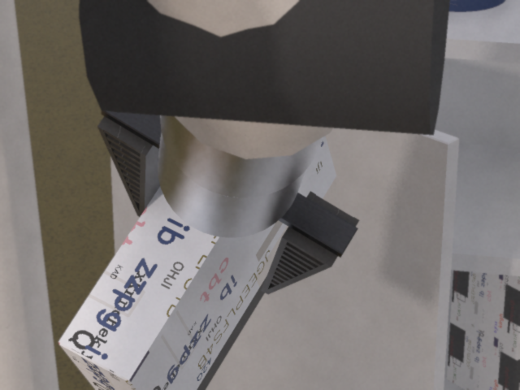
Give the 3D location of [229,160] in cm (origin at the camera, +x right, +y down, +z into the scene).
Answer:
(-1.0, -1.2, 54.2)

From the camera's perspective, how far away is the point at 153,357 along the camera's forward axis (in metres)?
0.71

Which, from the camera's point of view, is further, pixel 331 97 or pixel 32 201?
pixel 331 97

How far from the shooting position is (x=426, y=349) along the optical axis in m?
1.26

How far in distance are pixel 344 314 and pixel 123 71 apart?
0.89 meters

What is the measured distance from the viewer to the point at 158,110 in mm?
462

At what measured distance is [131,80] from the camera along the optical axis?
0.45 m

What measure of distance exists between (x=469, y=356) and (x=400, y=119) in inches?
46.74

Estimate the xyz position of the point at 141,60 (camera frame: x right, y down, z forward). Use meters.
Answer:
(-0.033, -0.037, 0.442)

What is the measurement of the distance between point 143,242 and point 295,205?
0.11 meters

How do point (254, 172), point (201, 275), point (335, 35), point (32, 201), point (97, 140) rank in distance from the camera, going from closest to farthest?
point (32, 201) < point (335, 35) < point (254, 172) < point (201, 275) < point (97, 140)

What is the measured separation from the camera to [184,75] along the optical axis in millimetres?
443

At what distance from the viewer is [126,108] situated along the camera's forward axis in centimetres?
46.4

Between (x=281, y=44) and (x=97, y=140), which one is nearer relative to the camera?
(x=281, y=44)

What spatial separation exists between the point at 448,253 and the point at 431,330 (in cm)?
6.8

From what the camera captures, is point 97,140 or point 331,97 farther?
point 97,140

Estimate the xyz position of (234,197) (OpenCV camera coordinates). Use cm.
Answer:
(-0.9, 0.1, 58.4)

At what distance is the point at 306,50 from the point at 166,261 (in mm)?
305

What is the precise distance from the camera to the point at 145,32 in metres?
0.44

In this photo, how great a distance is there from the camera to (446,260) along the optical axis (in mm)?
1224

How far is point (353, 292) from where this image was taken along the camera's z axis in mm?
1298

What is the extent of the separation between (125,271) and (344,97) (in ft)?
0.99

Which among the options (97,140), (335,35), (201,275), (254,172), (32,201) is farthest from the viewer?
(97,140)
